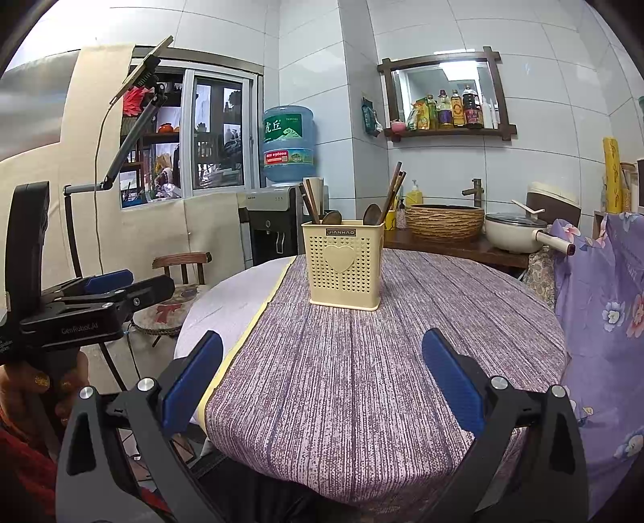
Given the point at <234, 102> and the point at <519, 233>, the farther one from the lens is the point at <234, 102>.
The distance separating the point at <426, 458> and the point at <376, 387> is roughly 110mm.
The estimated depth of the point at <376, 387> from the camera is 251mm.
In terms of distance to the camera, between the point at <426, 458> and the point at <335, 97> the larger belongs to the point at <335, 97>.
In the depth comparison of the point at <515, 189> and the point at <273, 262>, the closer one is the point at <273, 262>.
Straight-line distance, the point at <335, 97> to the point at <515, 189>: 1038mm.
